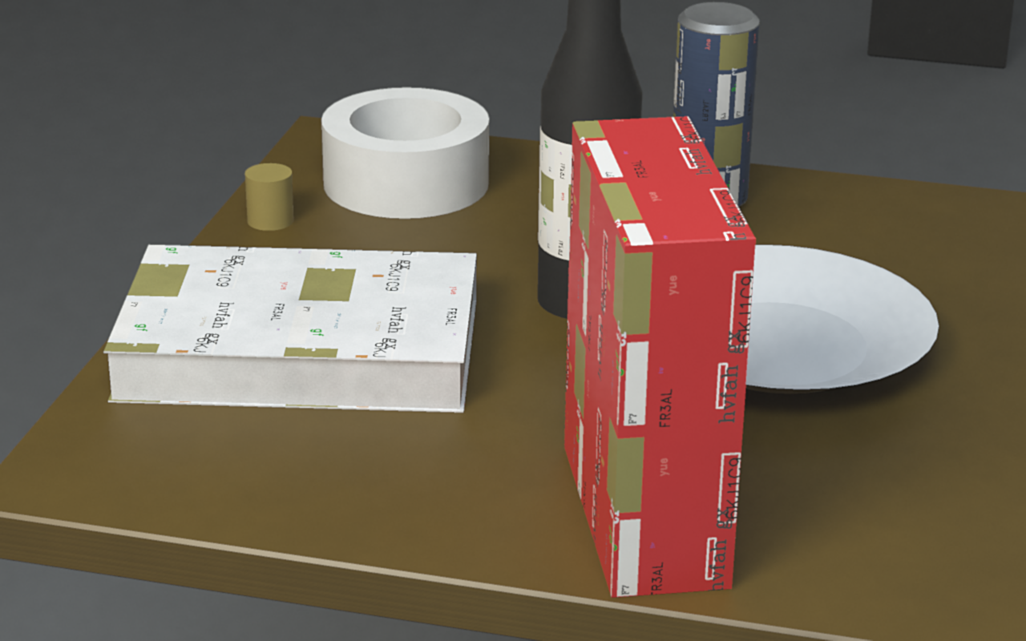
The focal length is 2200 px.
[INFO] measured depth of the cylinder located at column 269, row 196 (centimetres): 144
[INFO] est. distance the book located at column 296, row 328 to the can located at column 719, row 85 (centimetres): 35
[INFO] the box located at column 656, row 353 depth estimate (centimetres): 102
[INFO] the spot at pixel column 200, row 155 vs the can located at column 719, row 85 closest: can located at column 719, row 85
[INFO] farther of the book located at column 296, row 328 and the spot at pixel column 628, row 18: spot at pixel column 628, row 18
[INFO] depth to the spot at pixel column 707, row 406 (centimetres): 104
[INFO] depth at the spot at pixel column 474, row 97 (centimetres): 351
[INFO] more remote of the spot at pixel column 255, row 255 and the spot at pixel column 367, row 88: spot at pixel column 367, row 88
